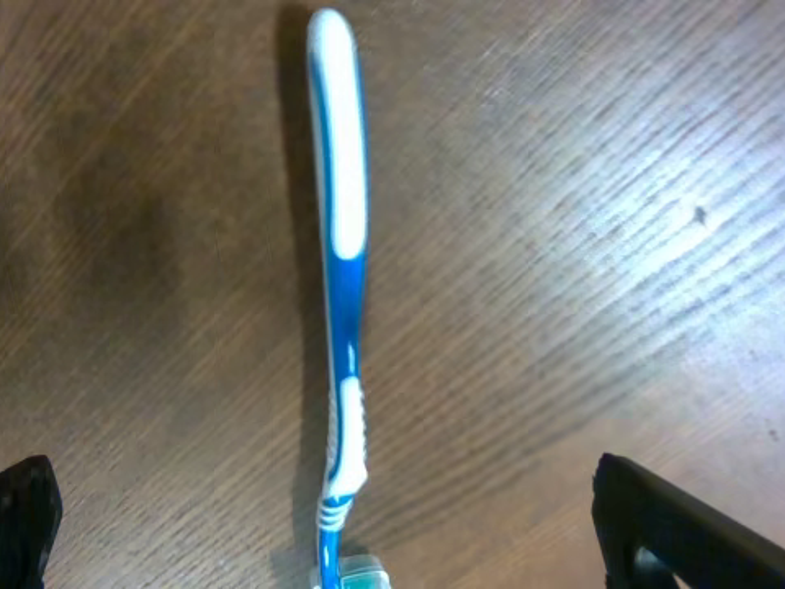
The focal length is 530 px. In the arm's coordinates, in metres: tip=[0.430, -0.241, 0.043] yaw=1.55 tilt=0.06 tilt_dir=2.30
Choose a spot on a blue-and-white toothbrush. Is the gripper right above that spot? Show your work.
Blue-and-white toothbrush: pixel (336, 76)
Spot straight below the gripper: (306, 356)
Error right in the image ≈ 0.007 m
Error up in the image ≈ 0.068 m
Image right, in the arm's axes = (cos(yaw), sin(yaw)) = (cos(1.55), sin(1.55)) = (0.021, 1.000)
Image up, in the arm's axes = (-sin(yaw), cos(yaw)) = (-1.000, 0.021)
Move = error right × image right + error up × image up = 0.007 × (0.021, 1.000) + 0.068 × (-1.000, 0.021) = (-0.068, 0.008) m
Goal = tip + move = (0.430, -0.241) + (-0.068, 0.008) = (0.362, -0.233) m
Distance to move = √((-0.068)² + 0.008²) = 0.068 m
Lined up (within 0.02 m)? 0.068 ≥ 0.02, so no
